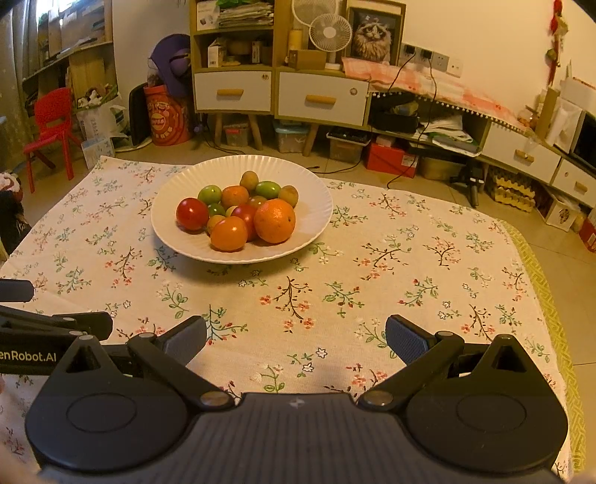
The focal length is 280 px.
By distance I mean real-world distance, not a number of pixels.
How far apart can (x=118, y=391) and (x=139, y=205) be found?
1.186 ft

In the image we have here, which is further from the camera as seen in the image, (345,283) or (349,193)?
(349,193)

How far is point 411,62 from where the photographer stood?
0.961 metres

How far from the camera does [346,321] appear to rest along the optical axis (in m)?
0.240

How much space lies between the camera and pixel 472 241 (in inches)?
12.85

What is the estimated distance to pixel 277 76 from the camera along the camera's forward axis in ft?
3.077

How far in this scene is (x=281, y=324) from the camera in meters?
0.235

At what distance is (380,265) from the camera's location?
28.8 centimetres

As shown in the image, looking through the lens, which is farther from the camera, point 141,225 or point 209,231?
point 141,225

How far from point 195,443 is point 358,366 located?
189 millimetres

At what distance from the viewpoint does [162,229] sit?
0.260 m

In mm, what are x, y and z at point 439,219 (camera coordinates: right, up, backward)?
(203, 48, -355)

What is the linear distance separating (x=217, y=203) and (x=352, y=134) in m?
0.954

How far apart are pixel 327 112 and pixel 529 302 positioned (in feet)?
3.281

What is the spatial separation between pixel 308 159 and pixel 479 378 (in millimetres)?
1196

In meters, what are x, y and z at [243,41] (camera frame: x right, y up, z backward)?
(-0.236, 0.948, -0.953)

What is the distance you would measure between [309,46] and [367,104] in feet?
1.313

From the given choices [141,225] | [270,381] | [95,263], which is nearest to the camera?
[270,381]

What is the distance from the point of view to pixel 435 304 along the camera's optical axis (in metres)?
0.251

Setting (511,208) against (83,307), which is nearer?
(83,307)

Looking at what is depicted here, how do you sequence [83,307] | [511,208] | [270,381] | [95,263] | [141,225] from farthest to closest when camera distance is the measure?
[511,208] > [141,225] > [95,263] > [83,307] > [270,381]

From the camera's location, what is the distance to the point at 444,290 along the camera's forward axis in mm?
265

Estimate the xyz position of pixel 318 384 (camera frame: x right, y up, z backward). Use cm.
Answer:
(1.7, -10.0, -19.7)
